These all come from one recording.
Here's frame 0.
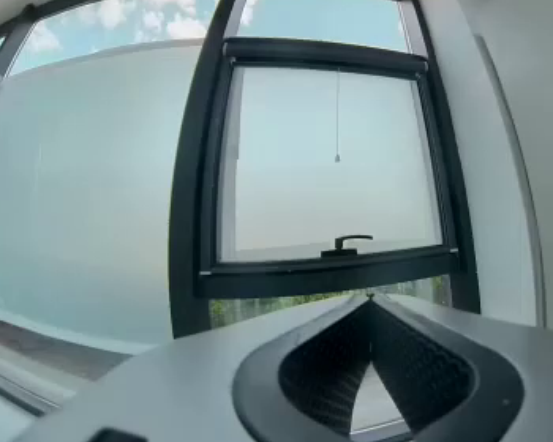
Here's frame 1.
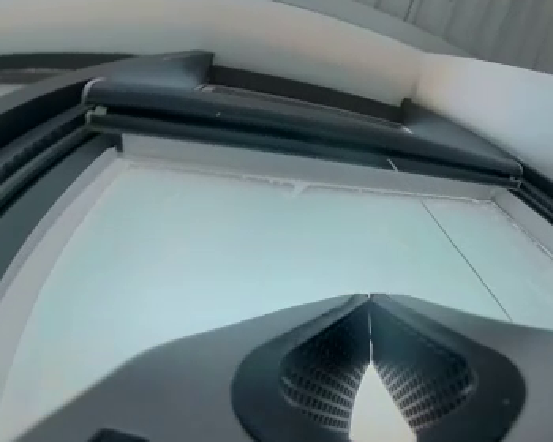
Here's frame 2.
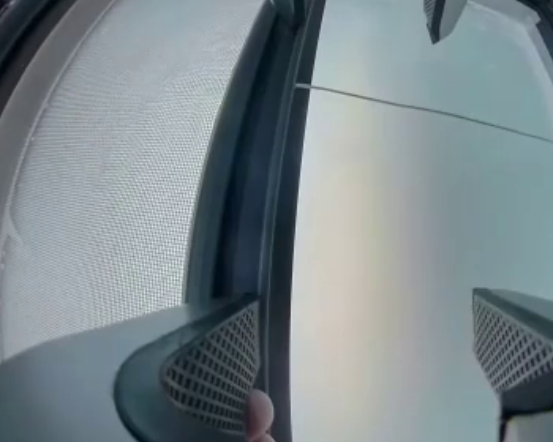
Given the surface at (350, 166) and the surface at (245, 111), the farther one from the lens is the surface at (350, 166).
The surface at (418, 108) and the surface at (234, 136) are 19.7 cm apart.
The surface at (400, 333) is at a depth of 16.3 cm.
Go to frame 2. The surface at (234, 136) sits 10.3 cm from the camera.
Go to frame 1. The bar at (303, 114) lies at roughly 30.6 cm from the camera.
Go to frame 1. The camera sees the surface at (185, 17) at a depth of 74.9 cm.
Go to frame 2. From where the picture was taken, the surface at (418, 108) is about 19.4 cm away.
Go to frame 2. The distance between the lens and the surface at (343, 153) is 19.4 cm.
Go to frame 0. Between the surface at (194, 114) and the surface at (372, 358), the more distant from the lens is the surface at (194, 114).
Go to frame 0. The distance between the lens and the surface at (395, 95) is 82.1 cm.
